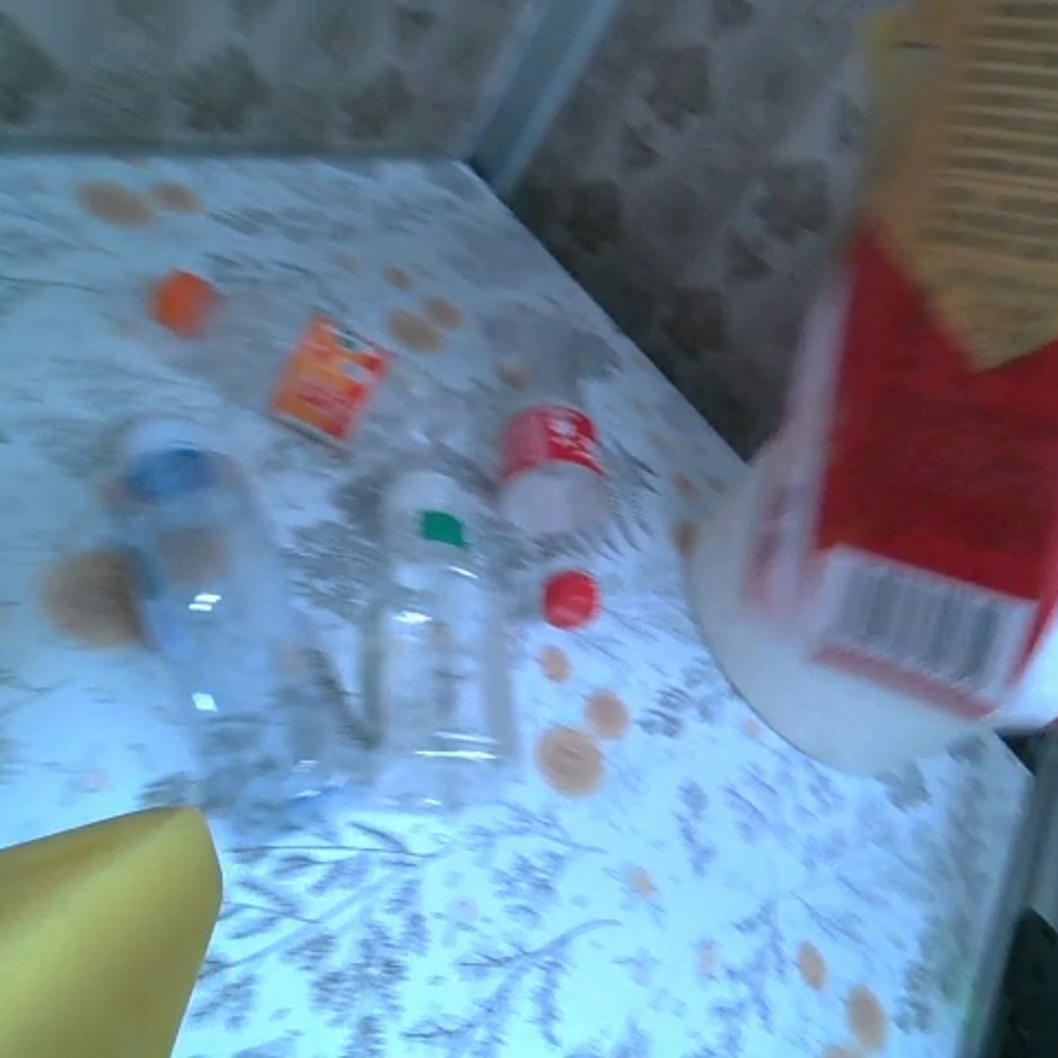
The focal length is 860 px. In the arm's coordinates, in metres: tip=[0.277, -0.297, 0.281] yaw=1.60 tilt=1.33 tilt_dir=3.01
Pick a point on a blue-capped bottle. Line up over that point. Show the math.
Blue-capped bottle: pixel (190, 563)
Spot straight below the gripper: below the picture
Offset right in the picture ≈ -0.071 m
Offset up in the picture ≈ 0.223 m
Picture right, in the arm's axes = (cos(yaw), sin(yaw)) = (cos(1.60), sin(1.60)) = (-0.029, 1.000)
Picture up, in the arm's axes = (-sin(yaw), cos(yaw)) = (-1.000, -0.029)
Move = offset right × picture right + offset up × picture up = -0.071 × (-0.029, 1.000) + 0.223 × (-1.000, -0.029) = (-0.221, -0.077) m
Target = tip + move = (0.277, -0.297) + (-0.221, -0.077) = (0.056, -0.374) m
Distance to move = √((-0.221)² + (-0.077)²) = 0.234 m
Lined up before the move (within 0.02 m)? 0.234 ≥ 0.02, so no
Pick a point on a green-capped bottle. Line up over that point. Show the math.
Green-capped bottle: pixel (437, 640)
Spot straight below the gripper: below the picture
Offset right in the picture ≈ 0.047 m
Offset up in the picture ≈ 0.232 m
Picture right, in the arm's axes = (cos(yaw), sin(yaw)) = (cos(1.60), sin(1.60)) = (-0.029, 1.000)
Picture up, in the arm's axes = (-sin(yaw), cos(yaw)) = (-1.000, -0.029)
Move = offset right × picture right + offset up × picture up = 0.047 × (-0.029, 1.000) + 0.232 × (-1.000, -0.029) = (-0.233, 0.040) m
Target = tip + move = (0.277, -0.297) + (-0.233, 0.040) = (0.044, -0.257) m
Distance to move = √((-0.233)² + 0.040²) = 0.236 m
Lined up before the move (within 0.02 m)? 0.236 ≥ 0.02, so no
